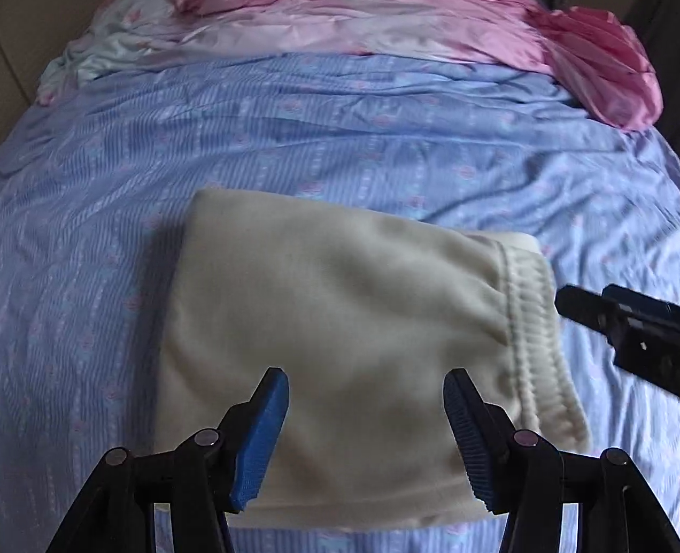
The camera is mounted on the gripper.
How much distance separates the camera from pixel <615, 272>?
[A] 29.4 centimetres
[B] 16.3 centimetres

A

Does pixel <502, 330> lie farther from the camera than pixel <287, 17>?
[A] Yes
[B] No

B

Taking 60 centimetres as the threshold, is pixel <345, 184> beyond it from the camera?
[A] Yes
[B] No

B

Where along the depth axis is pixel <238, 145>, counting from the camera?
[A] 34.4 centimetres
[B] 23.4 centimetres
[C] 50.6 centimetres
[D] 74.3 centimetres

A

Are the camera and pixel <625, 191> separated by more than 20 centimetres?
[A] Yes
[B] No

A

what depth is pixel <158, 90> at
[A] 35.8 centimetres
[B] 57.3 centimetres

A

